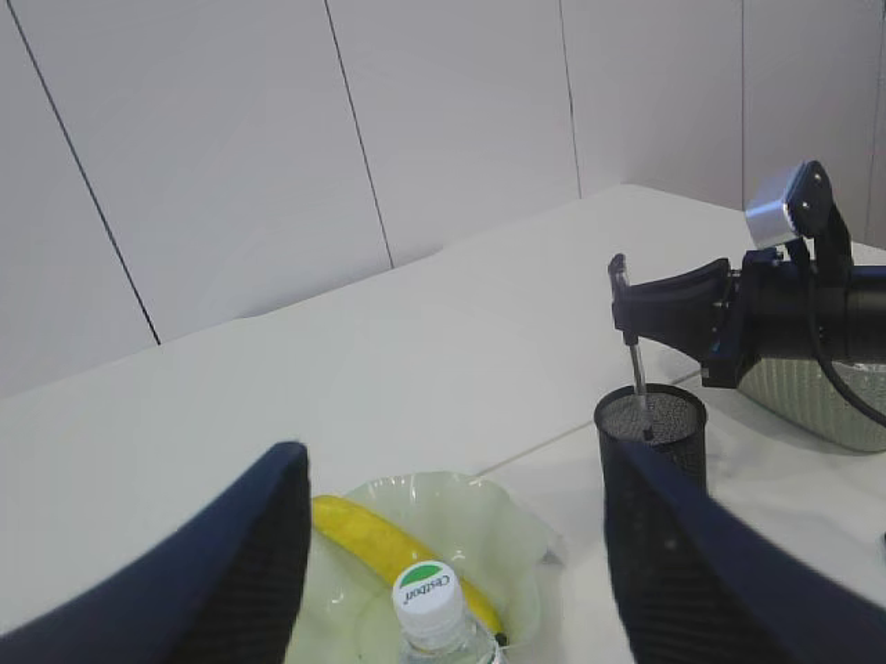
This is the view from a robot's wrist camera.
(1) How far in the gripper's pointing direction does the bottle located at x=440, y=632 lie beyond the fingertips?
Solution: About 13.7 cm.
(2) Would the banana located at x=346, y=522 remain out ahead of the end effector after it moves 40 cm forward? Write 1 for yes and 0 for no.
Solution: 0
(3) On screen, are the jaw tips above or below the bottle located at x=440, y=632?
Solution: Above.
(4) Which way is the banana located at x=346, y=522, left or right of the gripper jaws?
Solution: Left.
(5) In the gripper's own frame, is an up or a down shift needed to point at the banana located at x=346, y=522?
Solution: Down.
